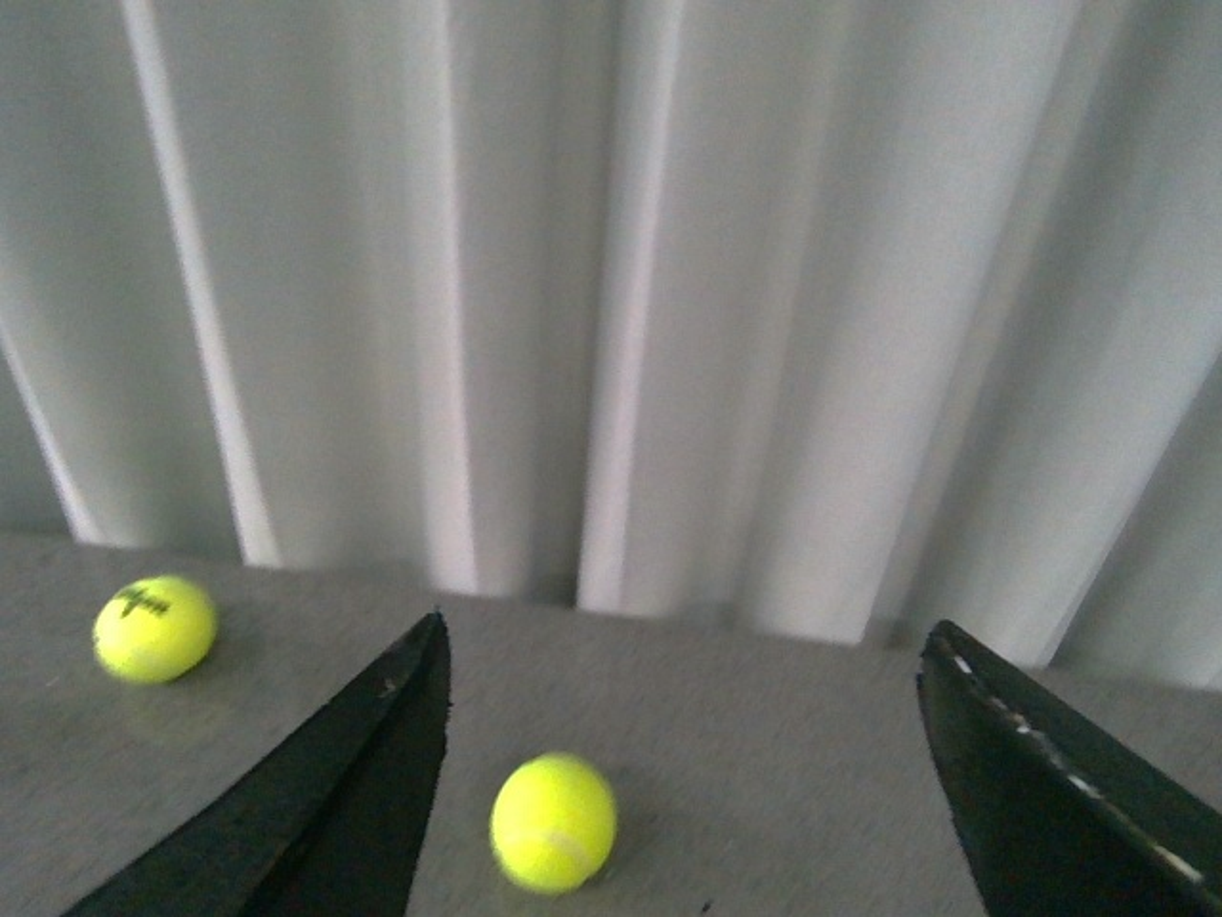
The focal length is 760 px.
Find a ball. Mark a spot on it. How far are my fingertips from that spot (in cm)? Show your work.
Where the fingertips would meet: at (671, 638), depth ≈ 10.0 cm
Ball: at (155, 631), depth ≈ 48.6 cm
Forward = object depth - fingertip depth = 48.6 - 10.0 = 38.6 cm
Right of the fingertips ≈ -30.2 cm
Down from the fingertips ≈ 8.3 cm
Straight-line distance = sqrt(forward^2 + right^2 + down^2) = sqrt(38.6^2 + (-30.2)^2 + 8.3^2) = 49.7 cm
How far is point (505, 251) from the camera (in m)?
0.465
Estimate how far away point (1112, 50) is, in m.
0.425
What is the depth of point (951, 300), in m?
0.447
